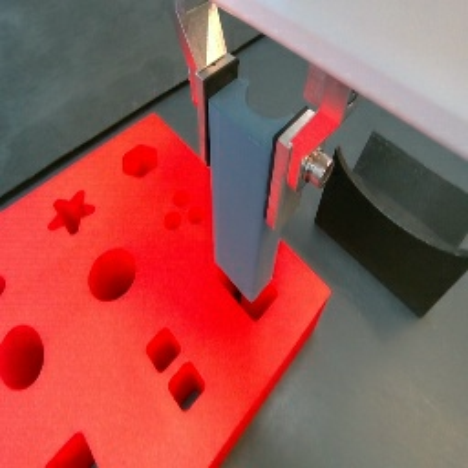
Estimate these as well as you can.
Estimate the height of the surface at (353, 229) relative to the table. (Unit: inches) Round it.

1 inch.

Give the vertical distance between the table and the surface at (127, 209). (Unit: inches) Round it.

2 inches.

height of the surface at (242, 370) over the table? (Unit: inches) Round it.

2 inches.

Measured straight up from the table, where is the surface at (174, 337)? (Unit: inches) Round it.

2 inches.

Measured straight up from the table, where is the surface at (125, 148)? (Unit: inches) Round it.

2 inches.

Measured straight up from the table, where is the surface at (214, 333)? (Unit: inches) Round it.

2 inches.

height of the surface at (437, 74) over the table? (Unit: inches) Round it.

8 inches.

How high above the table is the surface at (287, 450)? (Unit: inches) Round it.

0 inches.

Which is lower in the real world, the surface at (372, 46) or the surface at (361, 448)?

The surface at (361, 448).

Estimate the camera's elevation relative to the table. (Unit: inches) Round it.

9 inches.

